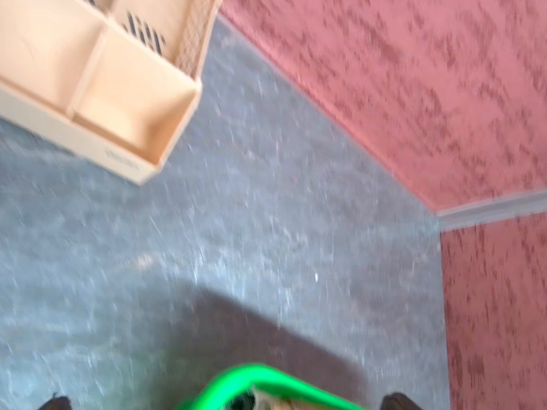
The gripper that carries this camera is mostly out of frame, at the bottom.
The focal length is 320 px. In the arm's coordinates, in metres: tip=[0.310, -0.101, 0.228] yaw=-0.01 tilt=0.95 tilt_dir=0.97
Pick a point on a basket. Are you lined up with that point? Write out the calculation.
Basket: pixel (65, 34)
Going straight down, the gripper lands at: (62, 355)
Offset right in the picture ≈ -0.038 m
Offset up in the picture ≈ 0.229 m
Picture right, in the arm's axes = (cos(yaw), sin(yaw)) = (cos(-0.01), sin(-0.01)) = (1.000, -0.010)
Picture up, in the arm's axes = (-sin(yaw), cos(yaw)) = (0.010, 1.000)
Move = offset right * picture right + offset up * picture up = -0.038 * (1.000, -0.010) + 0.229 * (0.010, 1.000) = (-0.036, 0.229) m
Target = tip + move = (0.310, -0.101) + (-0.036, 0.229) = (0.274, 0.128) m
Length of the move = sqrt((-0.036)^2 + 0.229^2) = 0.232 m
Lined up (within 0.02 m)? 0.232 >= 0.02, so no
